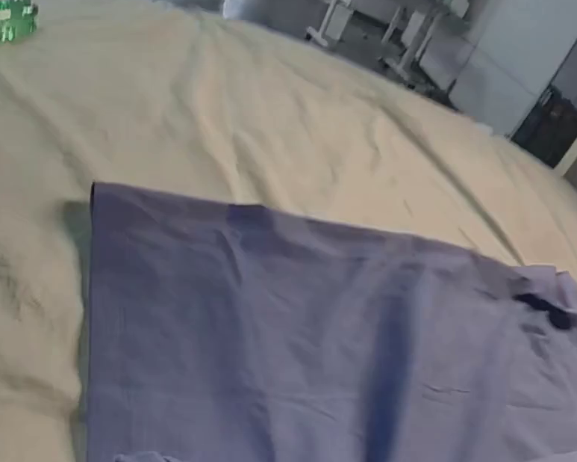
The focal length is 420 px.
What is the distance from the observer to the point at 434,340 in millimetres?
322

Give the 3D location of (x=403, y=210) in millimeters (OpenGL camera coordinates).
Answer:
(124, 24, -457)

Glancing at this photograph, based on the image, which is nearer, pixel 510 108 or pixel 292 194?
pixel 292 194

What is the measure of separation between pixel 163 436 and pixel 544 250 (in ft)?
2.12

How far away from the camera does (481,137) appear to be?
0.95m

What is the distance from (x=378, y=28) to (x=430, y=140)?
5100 mm

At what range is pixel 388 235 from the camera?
388 millimetres

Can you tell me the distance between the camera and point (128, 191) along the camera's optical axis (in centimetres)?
28.2

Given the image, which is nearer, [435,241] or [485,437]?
[485,437]

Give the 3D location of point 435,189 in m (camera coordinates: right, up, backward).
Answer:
(0.194, 0.058, -0.548)

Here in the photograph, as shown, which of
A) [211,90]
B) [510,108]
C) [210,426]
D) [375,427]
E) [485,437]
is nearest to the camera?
[210,426]

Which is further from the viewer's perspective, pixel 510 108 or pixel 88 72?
pixel 510 108

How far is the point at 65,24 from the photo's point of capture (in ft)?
1.71

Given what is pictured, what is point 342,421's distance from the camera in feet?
0.74

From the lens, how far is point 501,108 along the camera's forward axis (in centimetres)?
283.9

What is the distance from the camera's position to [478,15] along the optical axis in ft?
10.82

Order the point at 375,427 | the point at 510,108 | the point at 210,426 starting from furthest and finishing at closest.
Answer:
the point at 510,108
the point at 375,427
the point at 210,426

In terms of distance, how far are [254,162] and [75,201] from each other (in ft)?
0.58

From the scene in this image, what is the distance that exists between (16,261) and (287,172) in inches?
10.18

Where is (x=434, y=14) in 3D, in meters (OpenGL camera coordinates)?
(1.237, 1.720, -3.098)

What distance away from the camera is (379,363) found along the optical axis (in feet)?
0.89

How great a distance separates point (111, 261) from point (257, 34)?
685mm

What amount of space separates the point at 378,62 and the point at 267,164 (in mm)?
3561
